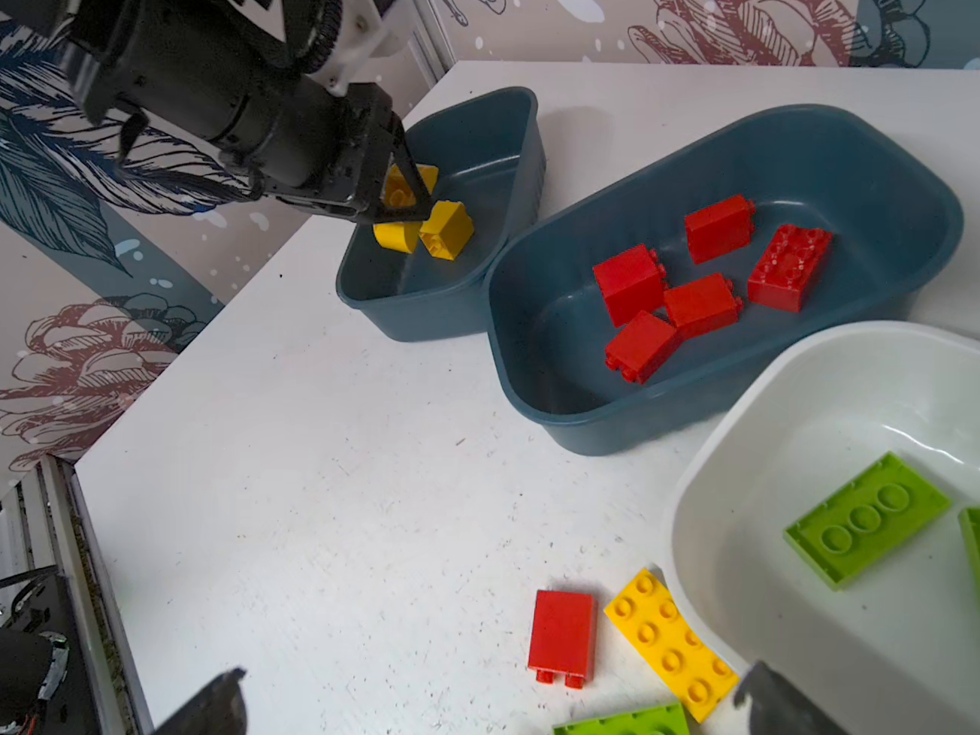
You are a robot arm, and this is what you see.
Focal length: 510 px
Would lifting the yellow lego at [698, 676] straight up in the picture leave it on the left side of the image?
No.
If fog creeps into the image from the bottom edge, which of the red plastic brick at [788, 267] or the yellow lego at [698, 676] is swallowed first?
The yellow lego.
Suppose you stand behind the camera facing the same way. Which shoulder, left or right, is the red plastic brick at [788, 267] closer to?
Right.
